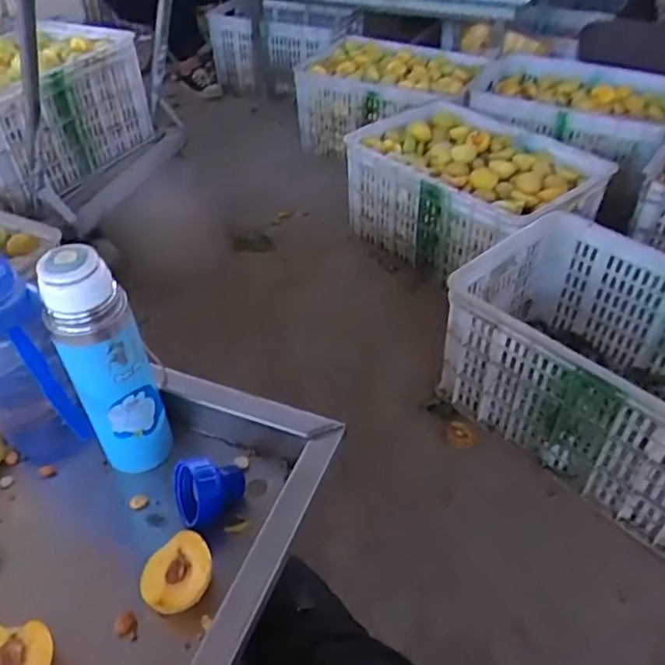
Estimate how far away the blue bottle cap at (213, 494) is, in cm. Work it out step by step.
Edges: (173, 485), (245, 485)
True size ≈ 6.6 cm
Apparent size = 245 - 173 = 72 px
Focal length ≈ 600 px
Distance from the camera = focal length * true size / apparent size = 600 * 6.6 / 72 = 55.0 cm
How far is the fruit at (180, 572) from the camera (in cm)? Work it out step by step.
Edges: (177, 533), (176, 613)
True size ≈ 6.7 cm
Apparent size = sqrt((177 - 176)^2 + (613 - 533)^2) = 80 px
Distance from the camera = focal length * true size / apparent size = 600 * 6.7 / 80 = 50.2 cm
